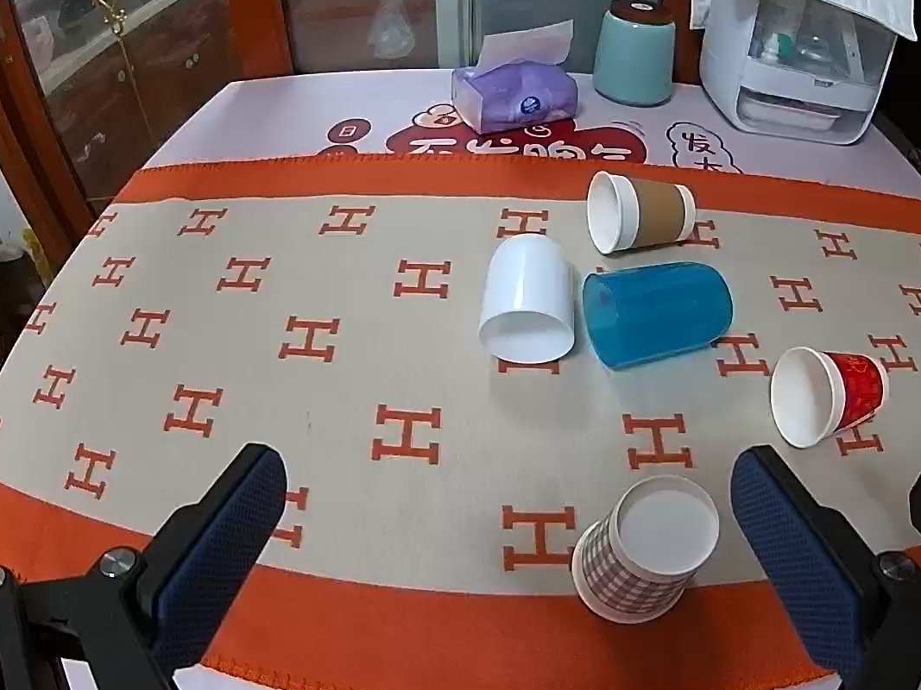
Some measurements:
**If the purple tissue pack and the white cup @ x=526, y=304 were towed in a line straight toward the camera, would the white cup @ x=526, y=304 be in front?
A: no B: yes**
B

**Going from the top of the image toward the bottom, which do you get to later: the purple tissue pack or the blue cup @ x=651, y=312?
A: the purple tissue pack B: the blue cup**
B

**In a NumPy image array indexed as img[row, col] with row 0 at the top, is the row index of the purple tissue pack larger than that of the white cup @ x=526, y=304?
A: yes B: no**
B

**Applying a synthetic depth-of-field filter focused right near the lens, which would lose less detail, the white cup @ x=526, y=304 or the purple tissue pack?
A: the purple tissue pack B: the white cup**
B

